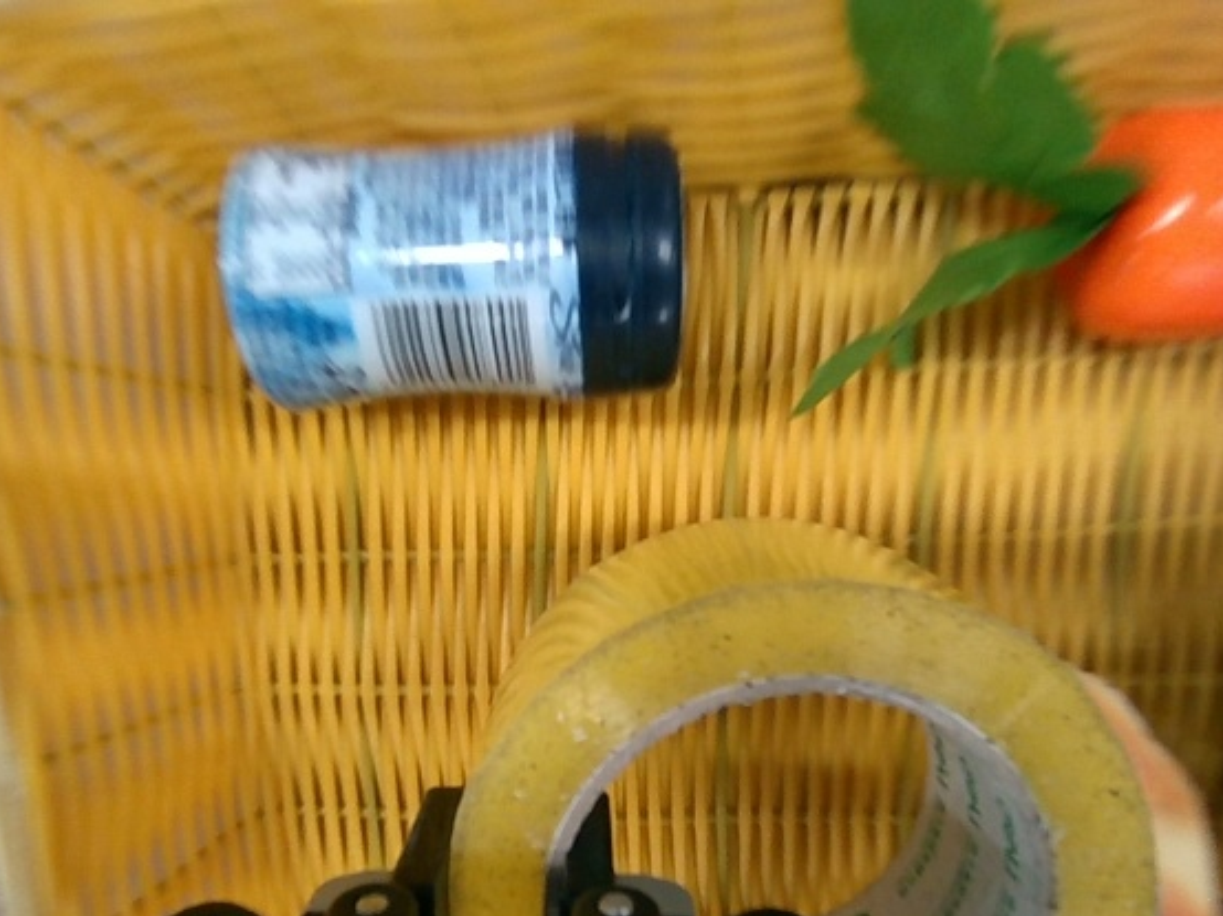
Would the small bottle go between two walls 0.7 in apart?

No

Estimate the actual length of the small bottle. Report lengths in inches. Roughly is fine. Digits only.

3

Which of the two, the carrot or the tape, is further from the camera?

tape

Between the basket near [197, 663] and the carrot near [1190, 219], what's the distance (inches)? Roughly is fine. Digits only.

9

